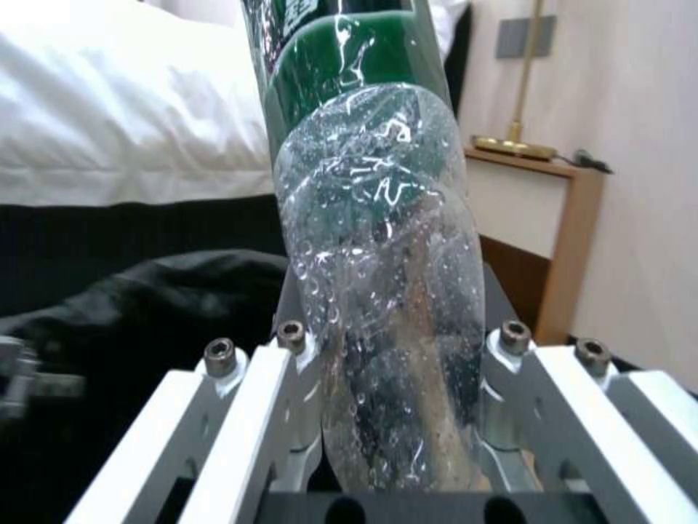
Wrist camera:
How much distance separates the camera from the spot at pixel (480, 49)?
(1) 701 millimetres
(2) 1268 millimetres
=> (2)
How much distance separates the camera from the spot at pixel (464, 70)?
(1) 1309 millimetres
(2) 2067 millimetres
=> (1)
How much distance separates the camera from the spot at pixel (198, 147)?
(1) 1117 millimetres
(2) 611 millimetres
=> (2)
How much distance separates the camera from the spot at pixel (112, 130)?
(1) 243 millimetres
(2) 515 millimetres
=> (2)
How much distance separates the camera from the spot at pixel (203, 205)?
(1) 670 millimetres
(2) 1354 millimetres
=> (1)
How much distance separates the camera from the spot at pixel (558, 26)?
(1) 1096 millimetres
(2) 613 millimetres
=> (1)
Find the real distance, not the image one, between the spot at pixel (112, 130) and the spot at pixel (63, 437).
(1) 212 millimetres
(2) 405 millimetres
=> (2)
